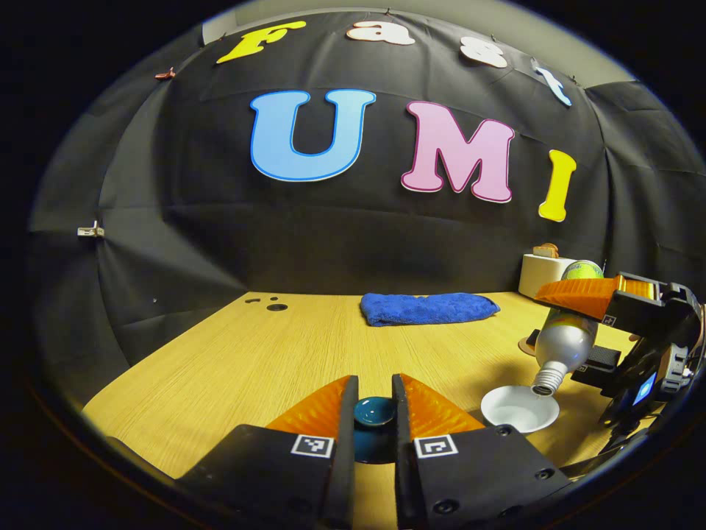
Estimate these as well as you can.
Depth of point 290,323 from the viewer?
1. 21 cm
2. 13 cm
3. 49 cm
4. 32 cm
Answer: 3. 49 cm
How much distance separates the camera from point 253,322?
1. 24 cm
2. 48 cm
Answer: 2. 48 cm
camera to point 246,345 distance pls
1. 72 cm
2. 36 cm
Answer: 2. 36 cm
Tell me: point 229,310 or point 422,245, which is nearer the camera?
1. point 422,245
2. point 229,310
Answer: 2. point 229,310
